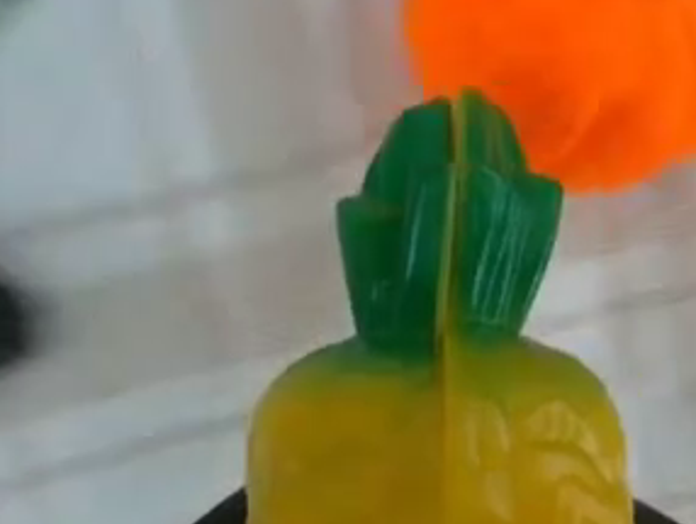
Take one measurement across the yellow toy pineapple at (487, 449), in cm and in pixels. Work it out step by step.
True size: about 3.6 cm
Opposite edges: (251, 449), (624, 449)
Size in the image = 624 - 251 = 373 px
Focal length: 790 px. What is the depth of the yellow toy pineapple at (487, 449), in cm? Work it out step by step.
Distance from the camera = focal length * true size / size in the image = 790 * 3.6 / 373 = 7.6 cm
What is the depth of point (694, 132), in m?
0.10
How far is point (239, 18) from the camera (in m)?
0.12
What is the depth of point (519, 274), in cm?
8.0
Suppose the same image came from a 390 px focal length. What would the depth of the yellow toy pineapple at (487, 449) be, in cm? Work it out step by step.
Distance from the camera = focal length * true size / size in the image = 390 * 3.6 / 373 = 3.8 cm
